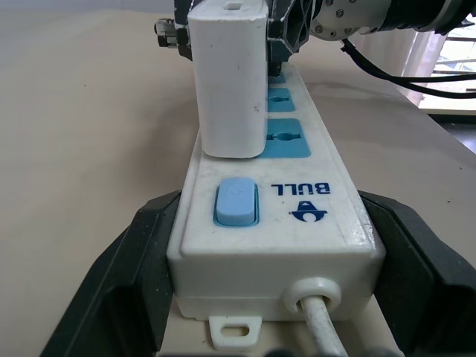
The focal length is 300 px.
Operator: What does the blue switch measure across? Tell me briefly.
Robot: Approximately 1.2 cm.
Operator: How far does the blue switch lie from the point of view of this shot? Answer in a sentence.
Robot: It's roughly 8.4 cm from the lens.
Operator: I need the actual distance from the blue switch to the power strip, not the on-screen one. Tell me briefly.
Robot: Just about 1.4 cm.
